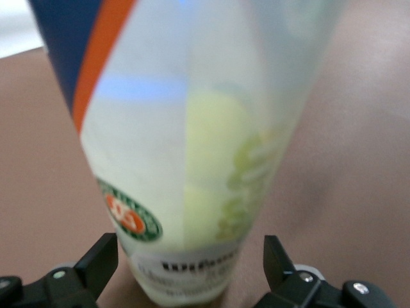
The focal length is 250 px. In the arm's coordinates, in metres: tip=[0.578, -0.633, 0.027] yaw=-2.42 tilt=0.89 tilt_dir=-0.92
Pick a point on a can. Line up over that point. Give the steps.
Can: pixel (160, 129)
Spot straight below the gripper: (190, 268)
Gap right in the image ~ -0.011 m
Gap up in the image ~ -0.022 m (measured parallel to the ground, though from here the point appears above the landing spot)
Image right, in the arm's axes = (cos(yaw), sin(yaw)) = (cos(-2.42), sin(-2.42)) = (-0.751, -0.661)
Image up, in the arm's axes = (-sin(yaw), cos(yaw)) = (0.661, -0.751)
Move = gap right * image right + gap up * image up = -0.011 * (-0.751, -0.661) + (-0.022) * (0.661, -0.751) = (-0.006, 0.024) m
New position = tip + move = (0.578, -0.633) + (-0.006, 0.024) = (0.572, -0.609) m
Distance to move = sqrt((-0.006)**2 + 0.024**2) = 0.025 m
Lined up to begin with (within 0.02 m)? 0.025 >= 0.02, so no
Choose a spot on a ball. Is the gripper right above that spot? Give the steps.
Ball: pixel (214, 167)
Spot straight below the gripper: (190, 268)
Gap right in the image ~ 0.005 m
Gap up in the image ~ -0.022 m (measured parallel to the ground, though from here the point appears above the landing spot)
Image right, in the arm's axes = (cos(yaw), sin(yaw)) = (cos(-2.42), sin(-2.42)) = (-0.751, -0.661)
Image up, in the arm's axes = (-sin(yaw), cos(yaw)) = (0.661, -0.751)
Move = gap right * image right + gap up * image up = 0.005 * (-0.751, -0.661) + (-0.022) * (0.661, -0.751) = (-0.018, 0.013) m
New position = tip + move = (0.578, -0.633) + (-0.018, 0.013) = (0.560, -0.620) m
Distance to move = sqrt((-0.018)**2 + 0.013**2) = 0.022 m
Lined up (within 0.02 m)? 0.022 >= 0.02, so no
